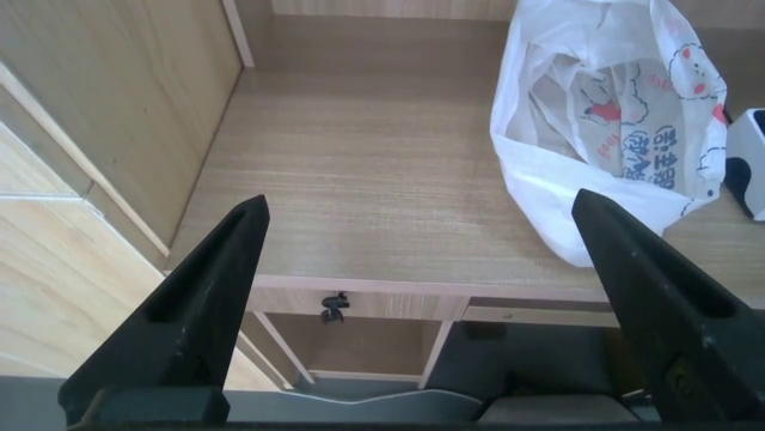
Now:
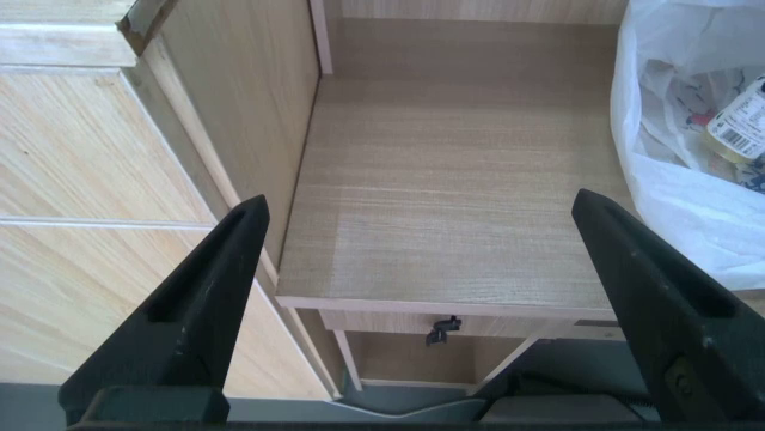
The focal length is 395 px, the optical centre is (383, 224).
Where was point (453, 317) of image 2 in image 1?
[341, 294]
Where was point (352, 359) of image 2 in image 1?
[287, 346]
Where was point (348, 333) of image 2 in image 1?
[269, 315]
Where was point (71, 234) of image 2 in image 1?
out of view
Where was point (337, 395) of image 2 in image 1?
[288, 386]
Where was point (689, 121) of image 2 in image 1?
[587, 111]
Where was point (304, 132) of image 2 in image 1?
[215, 120]
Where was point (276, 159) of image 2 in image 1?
[166, 142]
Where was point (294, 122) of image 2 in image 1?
[198, 110]
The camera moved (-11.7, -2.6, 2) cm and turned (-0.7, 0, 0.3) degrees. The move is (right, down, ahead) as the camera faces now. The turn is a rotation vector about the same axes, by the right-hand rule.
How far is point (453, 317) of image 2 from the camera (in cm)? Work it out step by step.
Same point in image 1: (341, 294)
Lens distortion: small
Corrected for the turn = (341, 294) rotated by (0.7, 0, -0.3) degrees = (341, 289)
Parallax in x = 341 - 453 = -112 px
Pixels from centre = 341 - 383 = -42 px
Depth = (focal length * move right - pixels from centre * move ahead) / parallax = (395 * (-11.7) - (-42) * 2) / (-112) = (-4621.5 - (-84)) / (-112) = -4537.5 / (-112) = 40.5 cm
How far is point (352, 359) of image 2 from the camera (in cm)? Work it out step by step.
Same point in image 1: (287, 346)
Lens distortion: small
Corrected for the turn = (287, 346) rotated by (0.7, 0, -0.3) degrees = (288, 341)
Parallax in x = 288 - 352 = -64 px
Pixels from centre = 288 - 383 = -95 px
Depth = (focal length * move right - pixels from centre * move ahead) / parallax = (395 * (-11.7) - (-95) * 2) / (-64) = (-4621.5 - (-190)) / (-64) = -4431.5 / (-64) = 69.2 cm
